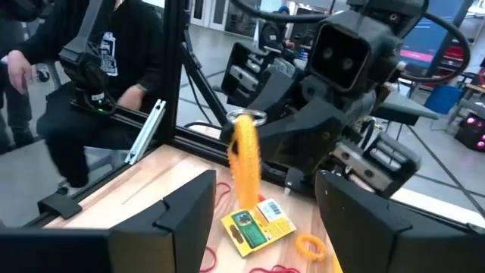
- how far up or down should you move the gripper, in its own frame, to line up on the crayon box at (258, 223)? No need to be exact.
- 22 cm down
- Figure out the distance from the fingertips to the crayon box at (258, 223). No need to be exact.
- 32 cm
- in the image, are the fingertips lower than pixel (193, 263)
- no
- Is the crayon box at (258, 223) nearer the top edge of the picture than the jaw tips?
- no
